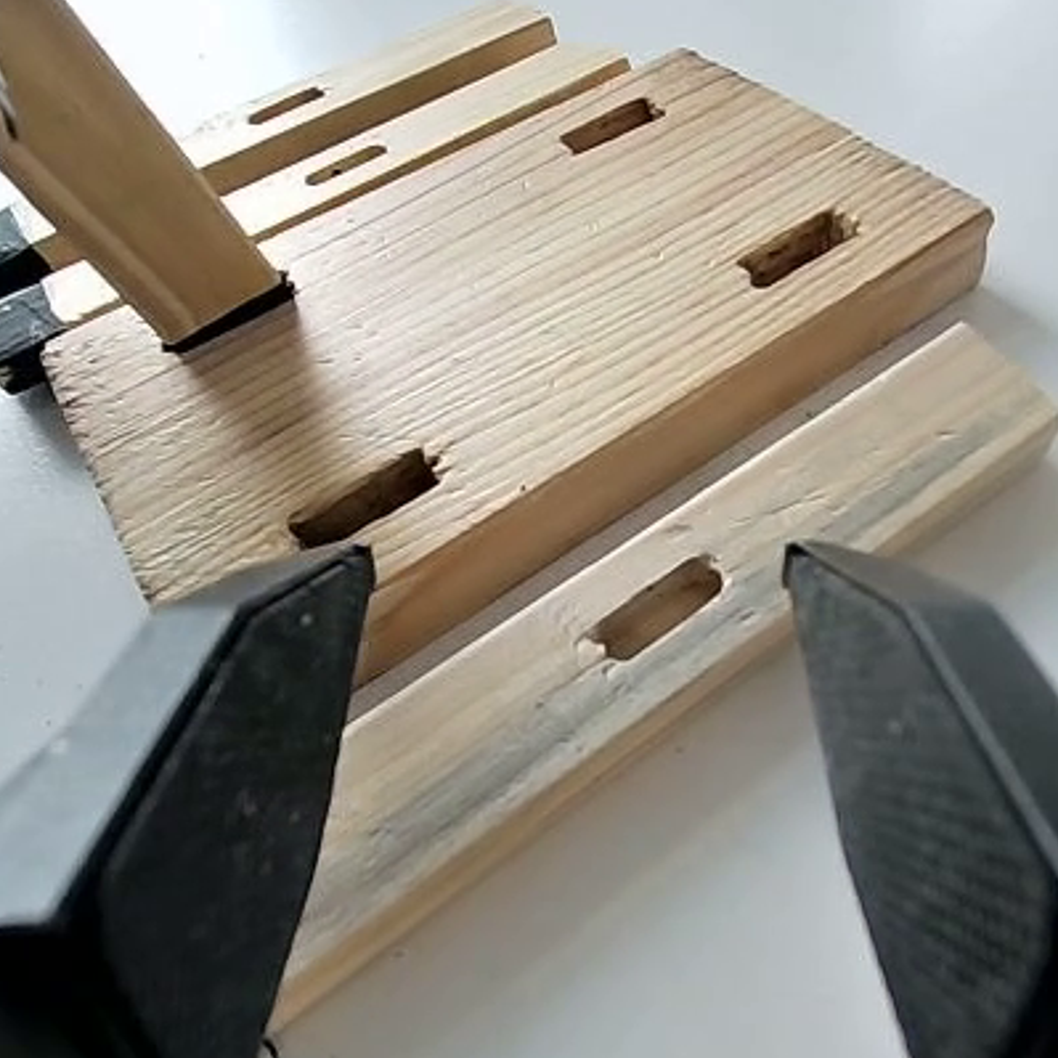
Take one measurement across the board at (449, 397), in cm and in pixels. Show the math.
True size ≈ 20.7 cm
Edge pixels: (126, 547), (929, 175)
Apparent size = √((929 − 126)² + (547 − 175)²) = 885 px
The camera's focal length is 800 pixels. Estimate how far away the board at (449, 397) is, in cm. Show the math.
Depth = focal length × true size / apparent size = 800 × 20.7 / 885 = 18.7 cm
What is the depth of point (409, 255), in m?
0.214
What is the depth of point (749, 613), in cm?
14.8
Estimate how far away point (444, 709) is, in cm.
14.2
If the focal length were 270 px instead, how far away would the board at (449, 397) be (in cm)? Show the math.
Depth = focal length × true size / apparent size = 270 × 20.7 / 885 = 6.3 cm
